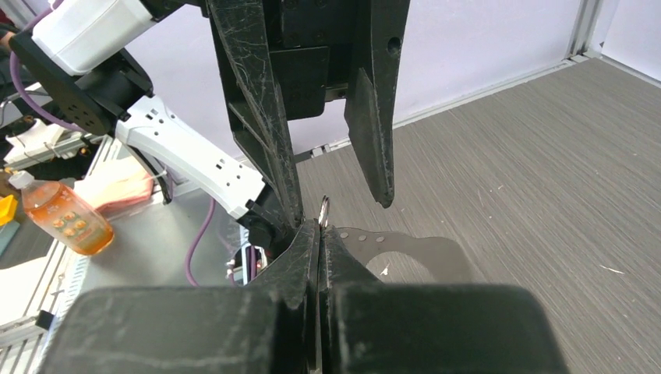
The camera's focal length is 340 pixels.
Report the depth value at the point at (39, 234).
Roughly 218.8 cm from the viewpoint.
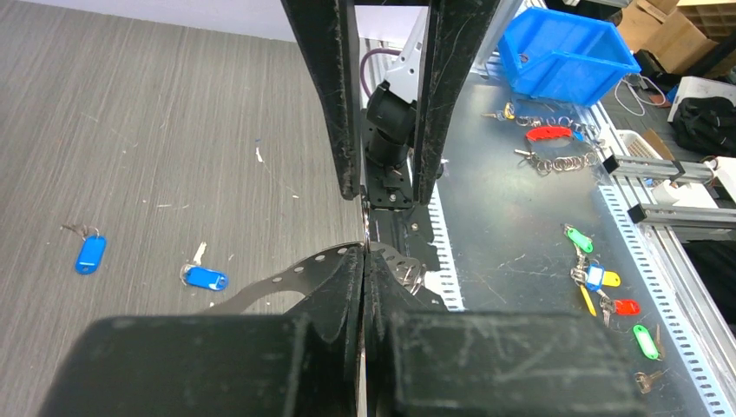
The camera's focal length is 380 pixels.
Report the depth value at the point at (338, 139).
Roughly 12.4 cm from the viewpoint.
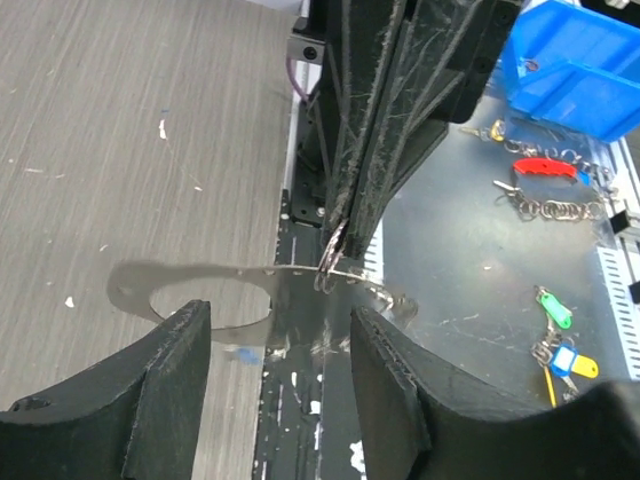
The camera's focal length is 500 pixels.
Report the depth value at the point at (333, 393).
Roughly 49.1 cm from the viewpoint.
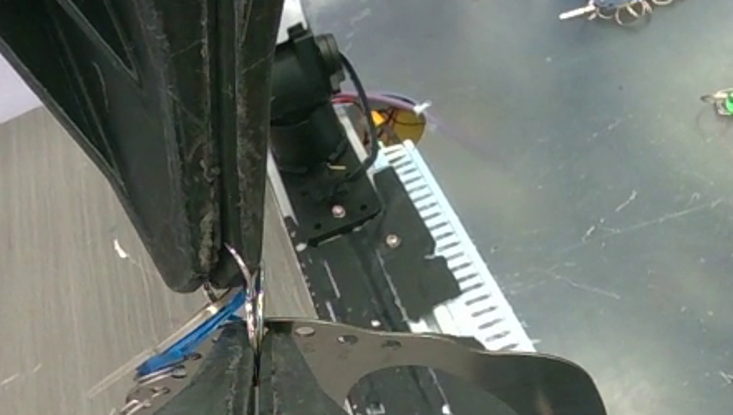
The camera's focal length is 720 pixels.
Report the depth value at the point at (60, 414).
Roughly 53.2 cm from the viewpoint.
